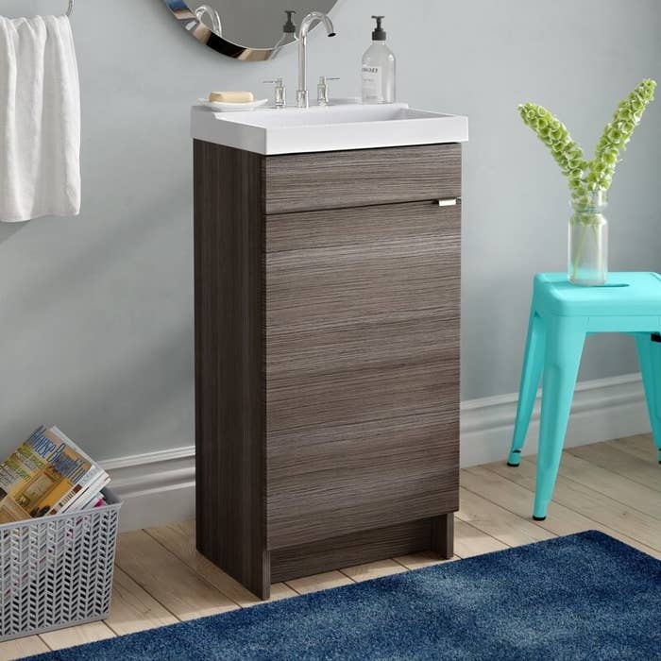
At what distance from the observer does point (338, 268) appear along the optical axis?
2246 millimetres

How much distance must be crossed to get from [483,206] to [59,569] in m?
1.43

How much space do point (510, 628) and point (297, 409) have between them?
58 centimetres

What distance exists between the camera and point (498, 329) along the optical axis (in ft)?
10.2

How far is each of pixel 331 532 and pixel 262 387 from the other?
365 mm

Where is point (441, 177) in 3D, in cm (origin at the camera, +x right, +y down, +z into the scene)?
(22, -30, 231)

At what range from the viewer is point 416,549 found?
2.56 m

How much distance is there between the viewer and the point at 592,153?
3133mm

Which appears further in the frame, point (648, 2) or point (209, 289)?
point (648, 2)

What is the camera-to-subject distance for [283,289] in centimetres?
220

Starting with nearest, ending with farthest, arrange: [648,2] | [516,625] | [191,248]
[516,625] → [191,248] → [648,2]

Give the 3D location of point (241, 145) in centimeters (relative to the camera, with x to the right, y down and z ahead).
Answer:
(-17, -35, 218)

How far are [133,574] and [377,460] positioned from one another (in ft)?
1.90

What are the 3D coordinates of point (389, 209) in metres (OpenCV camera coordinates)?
(0.12, -0.24, 2.28)

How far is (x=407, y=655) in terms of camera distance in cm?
213

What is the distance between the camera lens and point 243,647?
216 cm

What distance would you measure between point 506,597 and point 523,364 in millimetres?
771

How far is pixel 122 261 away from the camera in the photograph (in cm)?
258

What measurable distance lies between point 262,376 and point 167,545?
0.61 meters

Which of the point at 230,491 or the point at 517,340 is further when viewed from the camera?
the point at 517,340

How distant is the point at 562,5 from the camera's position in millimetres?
2992

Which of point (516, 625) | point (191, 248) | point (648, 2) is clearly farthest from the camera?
point (648, 2)
